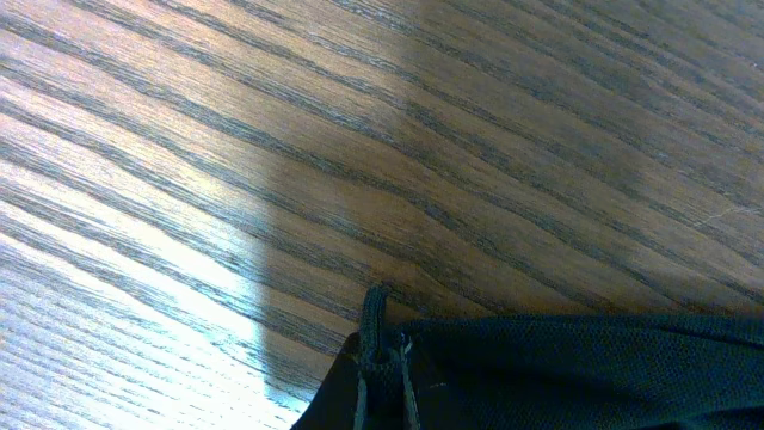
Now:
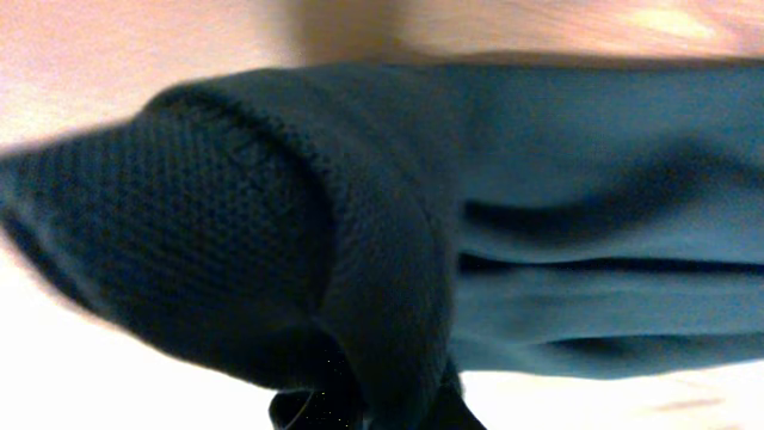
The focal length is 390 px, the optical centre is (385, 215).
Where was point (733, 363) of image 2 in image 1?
out of view
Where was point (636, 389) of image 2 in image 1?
out of view
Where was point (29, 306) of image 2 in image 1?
out of view
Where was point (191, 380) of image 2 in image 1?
out of view
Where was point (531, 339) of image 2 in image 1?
out of view
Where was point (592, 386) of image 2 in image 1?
out of view
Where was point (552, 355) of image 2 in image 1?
out of view
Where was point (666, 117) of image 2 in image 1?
out of view
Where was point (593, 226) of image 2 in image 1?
out of view
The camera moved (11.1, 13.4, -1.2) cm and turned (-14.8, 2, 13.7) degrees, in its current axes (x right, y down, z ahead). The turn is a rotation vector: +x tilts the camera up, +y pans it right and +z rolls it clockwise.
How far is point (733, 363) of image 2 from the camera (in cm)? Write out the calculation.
Same point in image 1: out of view, so can't triangulate
Estimated depth ≈ 22.9 cm
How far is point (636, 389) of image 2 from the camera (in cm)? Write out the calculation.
Same point in image 1: out of view, so can't triangulate
Estimated depth ≈ 23.5 cm
